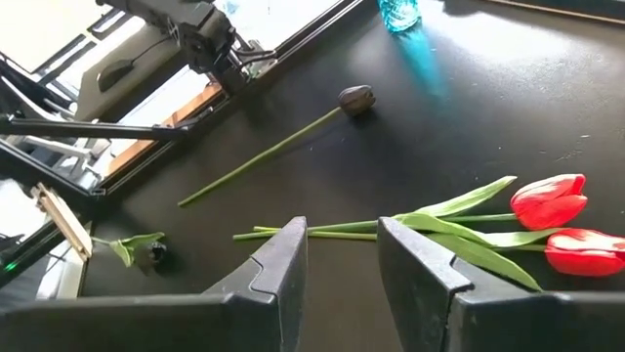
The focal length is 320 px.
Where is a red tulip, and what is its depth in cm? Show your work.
Location: (548, 201)
Opposite edges: (545, 180), (556, 226)
Span in pixels = √((556 − 545)² + (226 − 180)²) = 47 px
Actual span ≈ 3.3 cm
Depth = focal length × actual span / span in pixels = 320 × 3.3 / 47 = 22.5 cm
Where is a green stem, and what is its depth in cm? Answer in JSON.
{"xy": [266, 154], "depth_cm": 46.3}
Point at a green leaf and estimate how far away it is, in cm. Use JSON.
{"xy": [480, 255], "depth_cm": 23.8}
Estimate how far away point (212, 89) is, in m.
0.659
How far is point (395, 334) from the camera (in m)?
0.245
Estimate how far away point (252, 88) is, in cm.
59.5
